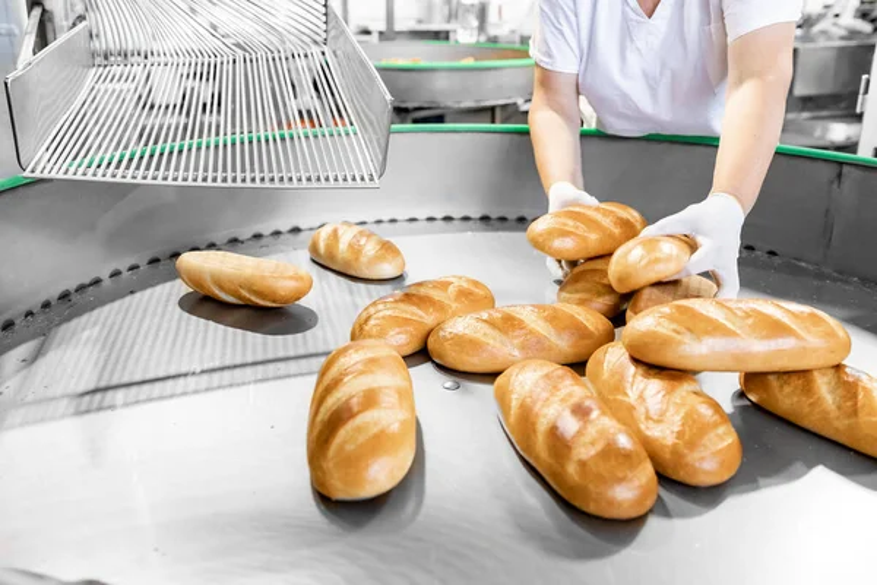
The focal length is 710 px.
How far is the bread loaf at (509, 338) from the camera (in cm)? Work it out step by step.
Edge pixels: (427, 349), (612, 325)
Physical size ~ 27.8 cm
Apparent size = sqrt((612 - 427)**2 + (349 - 325)**2) = 187 px
Distance from the camera = focal length * physical size / apparent size = 710 * 27.8 / 187 = 105.6 cm
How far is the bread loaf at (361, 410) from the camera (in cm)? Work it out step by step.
Edge pixels: (361, 340), (361, 501)
Physical size ~ 18.5 cm
Apparent size = 501 - 340 = 161 px
Distance from the camera = focal length * physical size / apparent size = 710 * 18.5 / 161 = 81.6 cm
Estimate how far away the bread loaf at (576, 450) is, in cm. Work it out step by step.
Edge pixels: (508, 368), (640, 517)
Physical size ~ 22.4 cm
Apparent size = sqrt((640 - 508)**2 + (517 - 368)**2) = 199 px
Distance from the camera = focal length * physical size / apparent size = 710 * 22.4 / 199 = 79.9 cm
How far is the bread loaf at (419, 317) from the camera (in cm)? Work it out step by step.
Edge pixels: (351, 340), (475, 279)
Physical size ~ 22.0 cm
Apparent size = sqrt((475 - 351)**2 + (340 - 279)**2) = 138 px
Distance from the camera = focal length * physical size / apparent size = 710 * 22.0 / 138 = 113.2 cm
